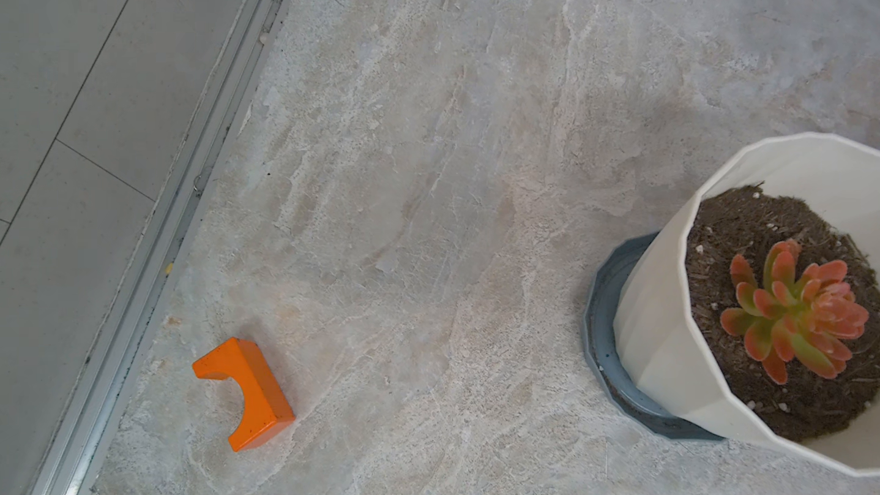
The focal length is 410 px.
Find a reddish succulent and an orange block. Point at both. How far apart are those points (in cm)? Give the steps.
Reddish succulent: pixel (792, 318), depth ≈ 19.3 cm
Orange block: pixel (234, 361), depth ≈ 25.9 cm
Difference across the image ≈ 30.3 cm
Depth difference = 25.9 - 19.3 = 6.6 cm
Total distance = sqrt(difference across the image^2 + depth difference^2) = sqrt(30.3^2 + 6.6^2) = 31.0 cm
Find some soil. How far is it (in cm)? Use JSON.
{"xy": [743, 221], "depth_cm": 22.6}
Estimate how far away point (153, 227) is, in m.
0.33
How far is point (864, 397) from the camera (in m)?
0.20
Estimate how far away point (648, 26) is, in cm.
35.9
